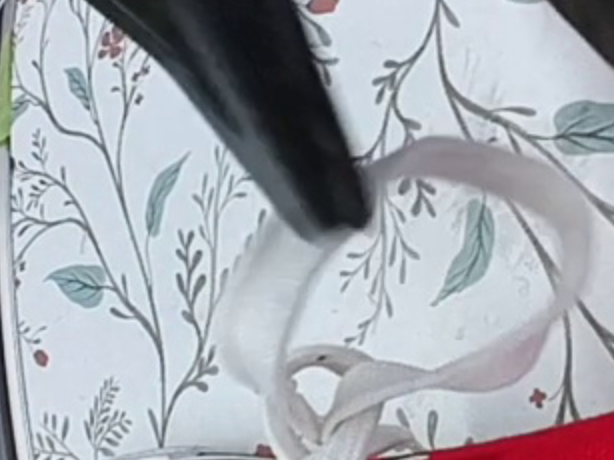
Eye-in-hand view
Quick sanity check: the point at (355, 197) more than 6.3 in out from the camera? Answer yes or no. No
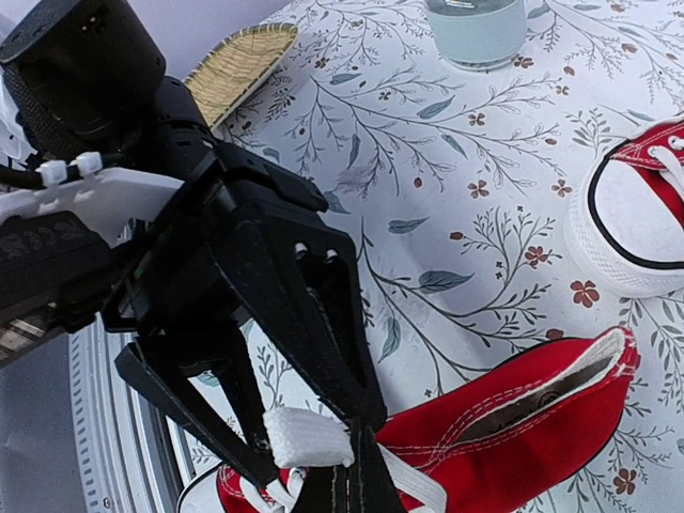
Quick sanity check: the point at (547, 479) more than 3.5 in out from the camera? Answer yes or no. Yes
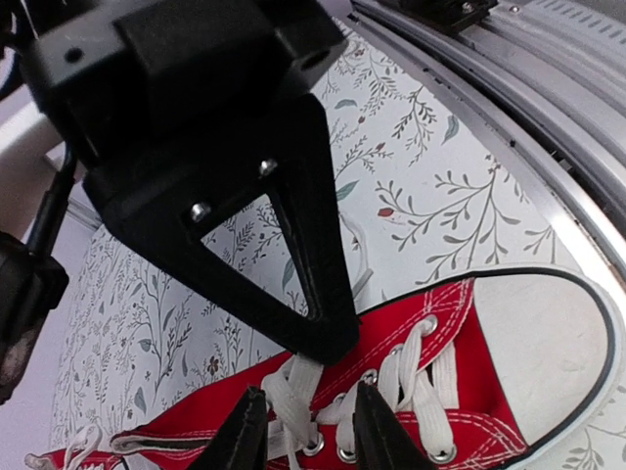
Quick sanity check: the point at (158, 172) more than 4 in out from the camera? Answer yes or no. No
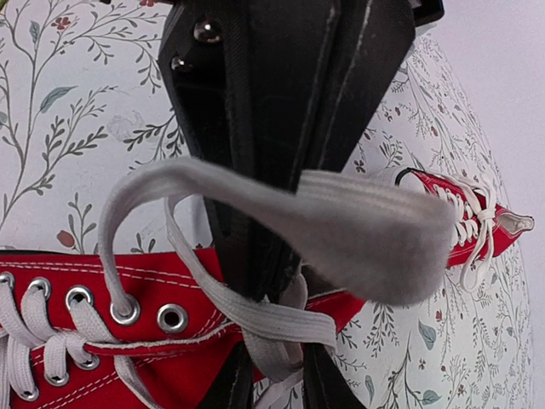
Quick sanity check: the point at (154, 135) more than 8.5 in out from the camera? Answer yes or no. No
